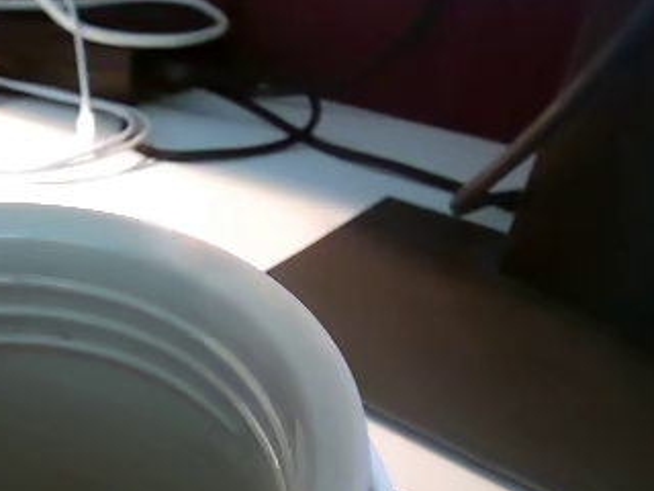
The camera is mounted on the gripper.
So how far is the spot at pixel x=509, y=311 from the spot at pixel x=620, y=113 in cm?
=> 8.4 centimeters
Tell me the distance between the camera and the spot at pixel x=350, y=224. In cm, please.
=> 35.6 centimeters
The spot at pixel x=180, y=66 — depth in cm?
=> 50.0 centimeters
